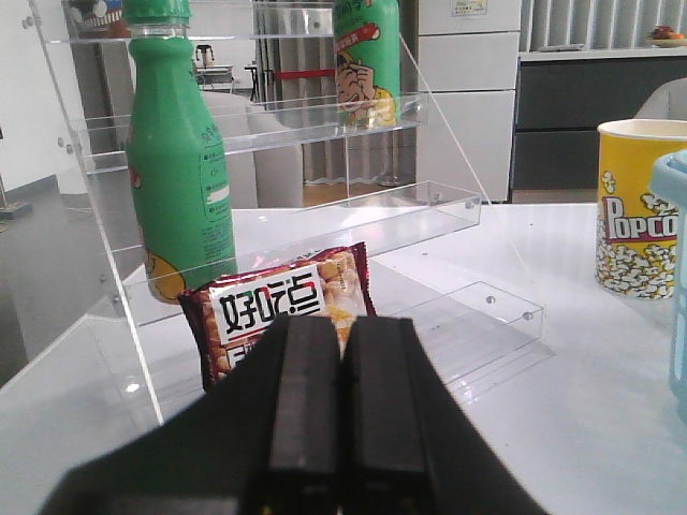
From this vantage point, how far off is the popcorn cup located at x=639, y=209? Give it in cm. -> I'd estimate 53.4 cm.
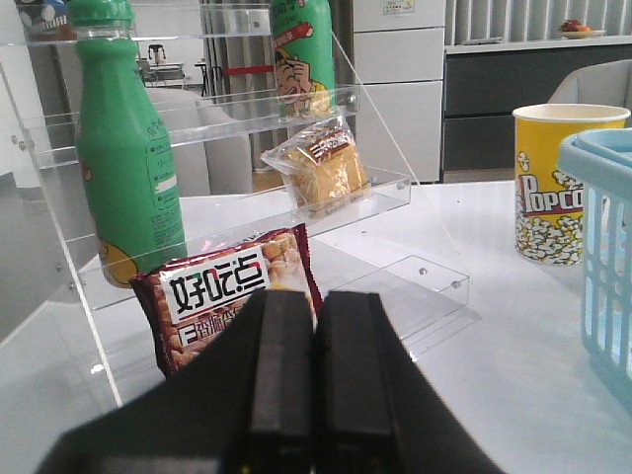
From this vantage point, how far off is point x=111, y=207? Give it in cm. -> I'd estimate 35.1 cm.
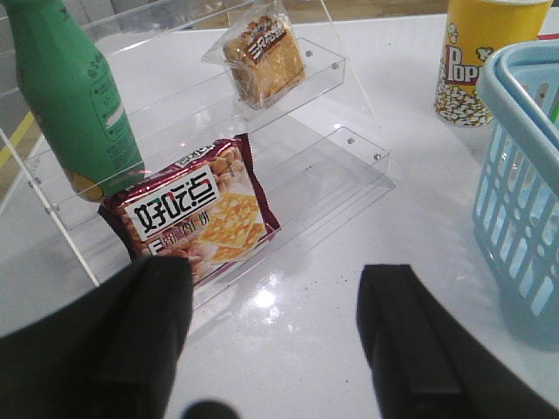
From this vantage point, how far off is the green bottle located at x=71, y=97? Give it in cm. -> I'd estimate 31.2 cm.
